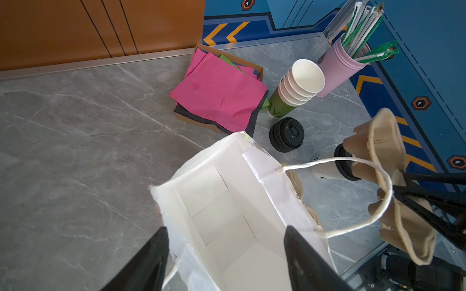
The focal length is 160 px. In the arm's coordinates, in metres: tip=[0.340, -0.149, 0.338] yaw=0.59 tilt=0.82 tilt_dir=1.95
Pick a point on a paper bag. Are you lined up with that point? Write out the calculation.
Paper bag: pixel (214, 201)
Spot straight below the gripper: (196, 211)
Error right in the picture ≈ 0.043 m
Error up in the picture ≈ 0.021 m
Picture right, in the arm's axes = (cos(yaw), sin(yaw)) = (cos(0.59), sin(0.59)) = (0.831, 0.556)
Picture up, in the arm's axes = (-sin(yaw), cos(yaw)) = (-0.556, 0.831)
Move = error right · picture right + error up · picture up = 0.043 · (0.831, 0.556) + 0.021 · (-0.556, 0.831) = (0.024, 0.041) m
New position = tip + move = (0.340, -0.149) + (0.024, 0.041) = (0.364, -0.108) m
Length of the move = √(0.024² + 0.041²) = 0.048 m
Lined up (within 0.02 m)? 0.048 ≥ 0.02, so no
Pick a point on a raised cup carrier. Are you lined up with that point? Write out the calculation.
Raised cup carrier: pixel (378, 143)
Spot straight below the gripper: (196, 211)
Error right in the picture ≈ 0.266 m
Error up in the picture ≈ 0.097 m
Picture right, in the arm's axes = (cos(yaw), sin(yaw)) = (cos(0.59), sin(0.59)) = (0.831, 0.556)
Picture up, in the arm's axes = (-sin(yaw), cos(yaw)) = (-0.556, 0.831)
Move = error right · picture right + error up · picture up = 0.266 · (0.831, 0.556) + 0.097 · (-0.556, 0.831) = (0.167, 0.229) m
New position = tip + move = (0.340, -0.149) + (0.167, 0.229) = (0.507, 0.080) m
Length of the move = √(0.167² + 0.229²) = 0.283 m
Lined up (within 0.02 m)? 0.283 ≥ 0.02, so no
